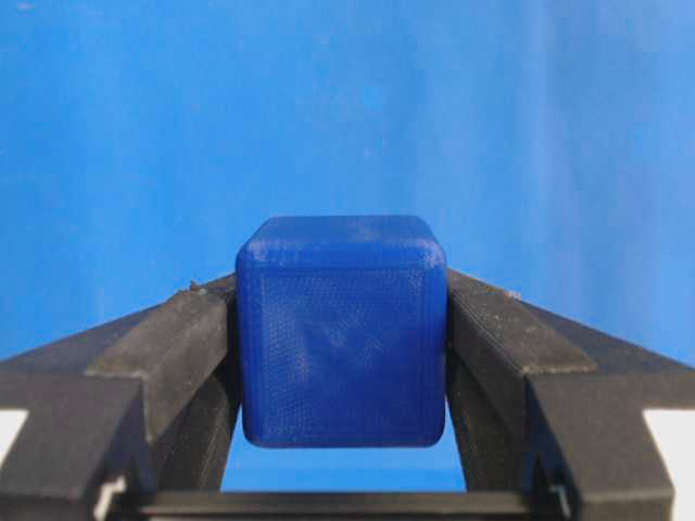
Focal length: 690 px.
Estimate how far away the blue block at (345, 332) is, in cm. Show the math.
Real size ≈ 3.9 cm
Edges: (239, 332), (445, 332)
Size in the image = 445 - 239 = 206 px
Distance = focal length · real size / size in the image = 690 · 3.9 / 206 = 13.1 cm
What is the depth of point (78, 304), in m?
0.35
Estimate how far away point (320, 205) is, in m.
0.35
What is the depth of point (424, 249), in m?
0.13
